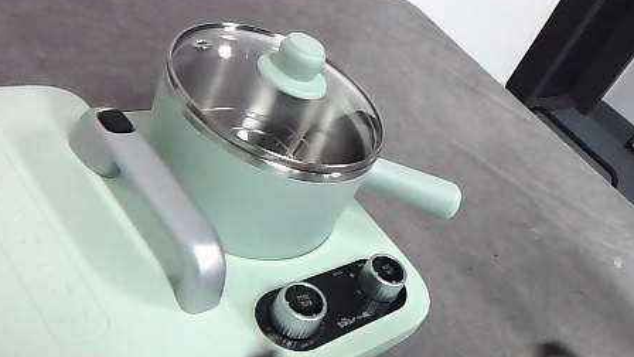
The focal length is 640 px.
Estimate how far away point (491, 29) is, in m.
1.497
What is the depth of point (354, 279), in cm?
47.6
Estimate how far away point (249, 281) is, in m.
0.429
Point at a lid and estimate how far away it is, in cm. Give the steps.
Location: (265, 92)
Endpoints: (168, 62), (381, 133)
Size in pixels = √((381 - 168)² + (133 - 62)²) = 225 px
Actual size ≈ 15.3 cm
Distance = focal length · actual size / size in pixels = 640 · 15.3 / 225 = 43.5 cm
